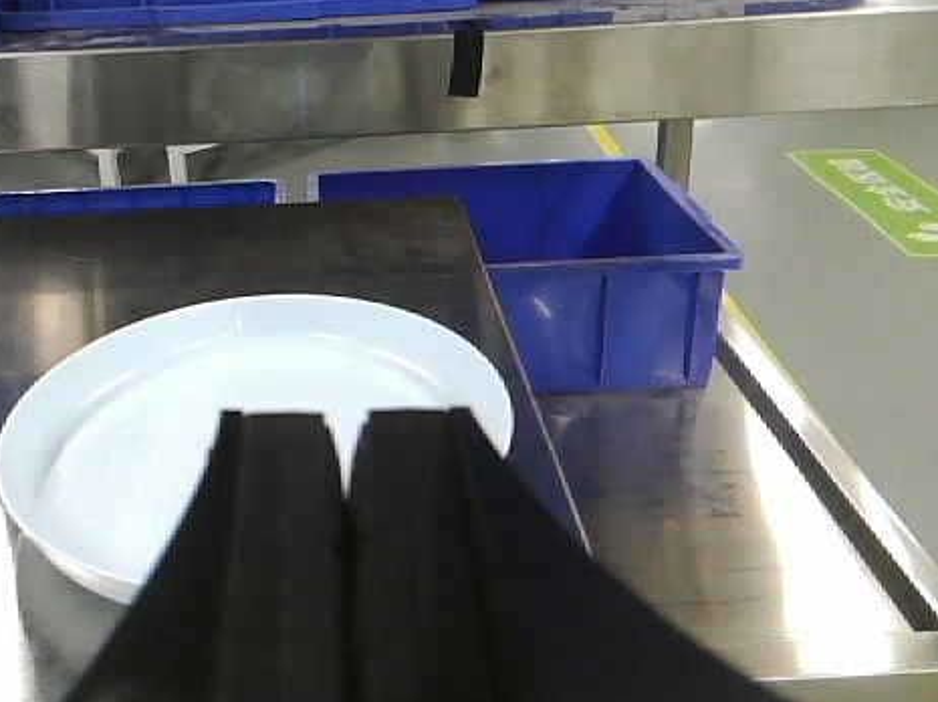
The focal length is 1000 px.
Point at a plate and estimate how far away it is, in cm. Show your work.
Location: (101, 450)
Edge pixels: (7, 510), (454, 334)
Apparent span = √((454 − 7)² + (510 − 334)²) = 480 px
Real span ≈ 18.5 cm
Distance from the camera = focal length × real span ÷ apparent span = 1000 × 18.5 ÷ 480 = 38.5 cm
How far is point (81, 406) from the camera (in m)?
0.405
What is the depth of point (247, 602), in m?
0.084
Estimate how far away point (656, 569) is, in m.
0.928
